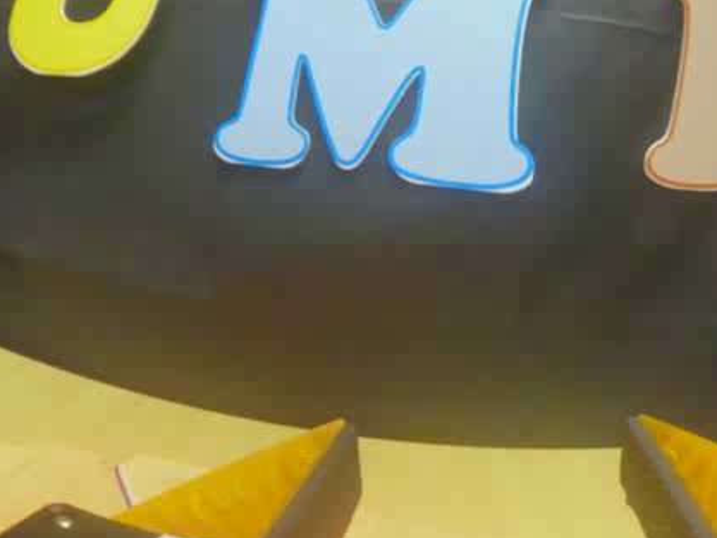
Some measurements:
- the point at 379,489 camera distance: 55.7 centimeters.
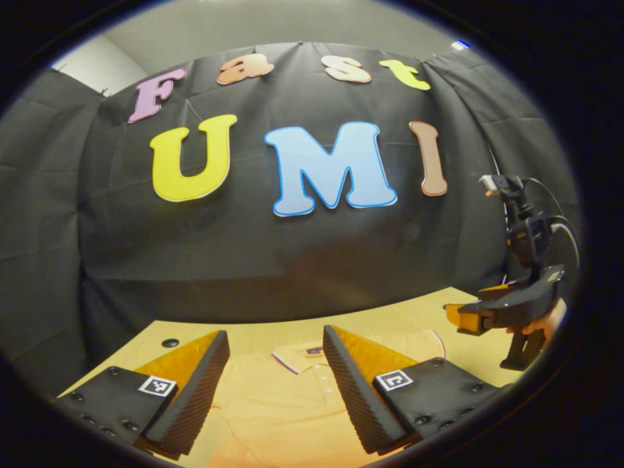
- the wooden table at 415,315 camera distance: 55.1 centimeters.
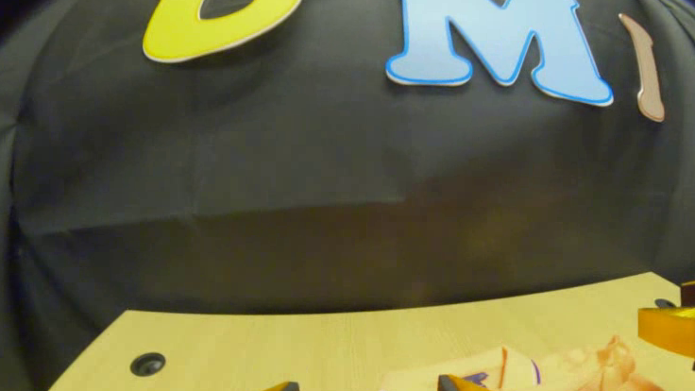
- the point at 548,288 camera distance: 42.3 centimeters.
